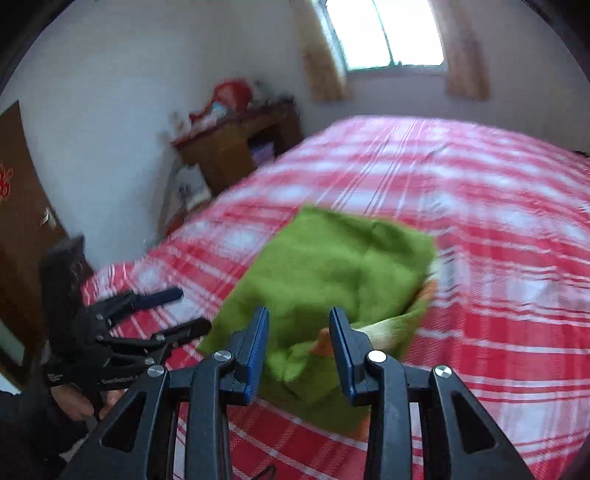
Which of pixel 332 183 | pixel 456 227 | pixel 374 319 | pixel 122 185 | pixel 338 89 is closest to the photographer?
pixel 374 319

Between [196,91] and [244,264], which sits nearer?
[244,264]

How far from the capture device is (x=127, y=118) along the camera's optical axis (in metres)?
1.216

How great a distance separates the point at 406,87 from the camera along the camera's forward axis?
136.1cm

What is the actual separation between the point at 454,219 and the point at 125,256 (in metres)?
2.088

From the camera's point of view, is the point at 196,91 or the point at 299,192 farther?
the point at 196,91

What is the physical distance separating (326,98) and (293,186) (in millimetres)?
1762

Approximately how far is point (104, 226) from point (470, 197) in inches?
83.28

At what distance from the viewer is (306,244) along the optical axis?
28.7 cm

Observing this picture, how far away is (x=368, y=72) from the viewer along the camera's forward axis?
56.46 inches

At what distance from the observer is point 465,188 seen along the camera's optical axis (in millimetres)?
352

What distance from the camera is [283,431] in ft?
0.516

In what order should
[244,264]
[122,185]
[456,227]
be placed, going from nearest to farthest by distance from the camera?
[456,227] → [244,264] → [122,185]

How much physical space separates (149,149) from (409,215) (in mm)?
2018

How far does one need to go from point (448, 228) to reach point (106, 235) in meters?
2.054

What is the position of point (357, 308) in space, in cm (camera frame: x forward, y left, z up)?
(20.1, -5.6, -5.1)

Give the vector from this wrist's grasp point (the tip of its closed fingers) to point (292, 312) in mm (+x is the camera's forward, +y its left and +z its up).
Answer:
(76, 6, -17)

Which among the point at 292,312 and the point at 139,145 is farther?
the point at 139,145

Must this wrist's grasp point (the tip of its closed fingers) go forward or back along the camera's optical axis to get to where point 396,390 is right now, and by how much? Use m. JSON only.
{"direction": "back", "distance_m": 0.070}

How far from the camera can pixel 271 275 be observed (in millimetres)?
251

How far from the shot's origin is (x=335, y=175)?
529 millimetres

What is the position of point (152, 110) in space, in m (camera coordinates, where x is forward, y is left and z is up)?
(1.366, 1.261, 1.245)

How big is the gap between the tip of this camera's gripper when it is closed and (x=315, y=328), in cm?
7.6

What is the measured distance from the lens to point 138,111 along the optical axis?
50.04 inches

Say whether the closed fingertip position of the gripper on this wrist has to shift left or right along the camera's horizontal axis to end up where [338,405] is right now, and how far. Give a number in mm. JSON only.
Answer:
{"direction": "right", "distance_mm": 31}

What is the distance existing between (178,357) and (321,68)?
2221 mm

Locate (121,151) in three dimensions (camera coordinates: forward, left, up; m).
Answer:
(1.278, 1.425, 0.830)
